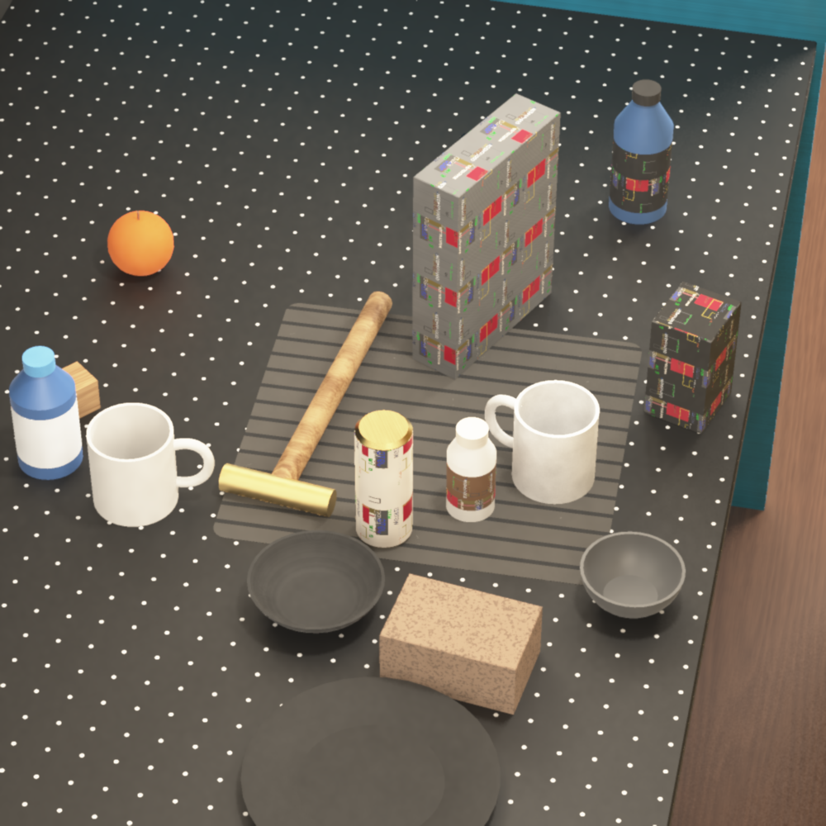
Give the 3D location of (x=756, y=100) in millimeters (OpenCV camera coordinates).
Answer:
(391, -356, 3000)

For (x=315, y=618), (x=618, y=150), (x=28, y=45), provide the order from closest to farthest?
(x=315, y=618)
(x=618, y=150)
(x=28, y=45)

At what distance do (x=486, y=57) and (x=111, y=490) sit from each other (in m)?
0.854

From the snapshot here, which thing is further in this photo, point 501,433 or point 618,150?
point 618,150

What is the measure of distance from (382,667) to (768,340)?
1.217 meters

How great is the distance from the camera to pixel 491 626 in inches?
91.16

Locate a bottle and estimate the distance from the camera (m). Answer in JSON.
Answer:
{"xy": [641, 157], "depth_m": 2.771}

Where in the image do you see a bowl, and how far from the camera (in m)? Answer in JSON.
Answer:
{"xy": [632, 573], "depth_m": 2.439}

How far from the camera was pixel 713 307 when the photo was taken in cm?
254.4

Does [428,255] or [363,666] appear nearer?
[363,666]

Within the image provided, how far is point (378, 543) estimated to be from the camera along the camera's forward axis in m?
2.459

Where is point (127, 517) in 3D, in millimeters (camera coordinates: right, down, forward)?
(-269, 98, 2481)

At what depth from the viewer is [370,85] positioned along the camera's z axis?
3.019 m

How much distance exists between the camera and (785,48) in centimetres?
307.7

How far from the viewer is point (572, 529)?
97.96 inches

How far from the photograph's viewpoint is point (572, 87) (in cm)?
301.7

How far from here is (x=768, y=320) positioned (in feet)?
11.094

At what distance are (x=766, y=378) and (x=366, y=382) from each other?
954mm

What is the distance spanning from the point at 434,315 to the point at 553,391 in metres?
0.161
